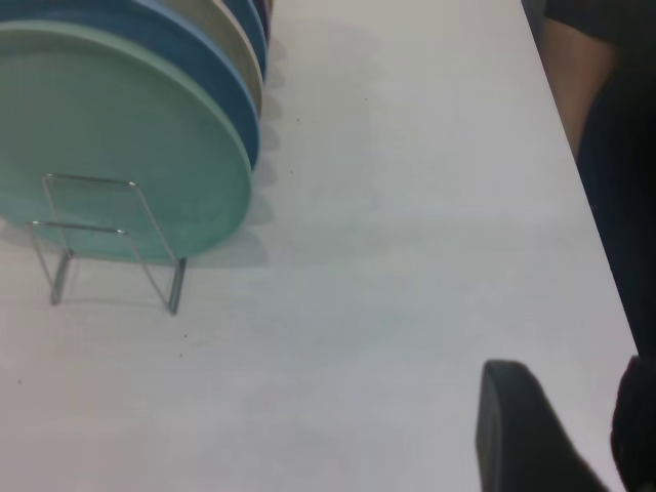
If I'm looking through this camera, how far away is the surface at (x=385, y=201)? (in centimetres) 52.1
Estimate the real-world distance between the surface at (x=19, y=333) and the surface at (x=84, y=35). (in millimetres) 230
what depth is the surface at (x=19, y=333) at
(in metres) 0.442
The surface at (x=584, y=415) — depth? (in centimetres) 43.7
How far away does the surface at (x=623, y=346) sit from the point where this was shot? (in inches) 18.4
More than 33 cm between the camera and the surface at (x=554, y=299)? Yes
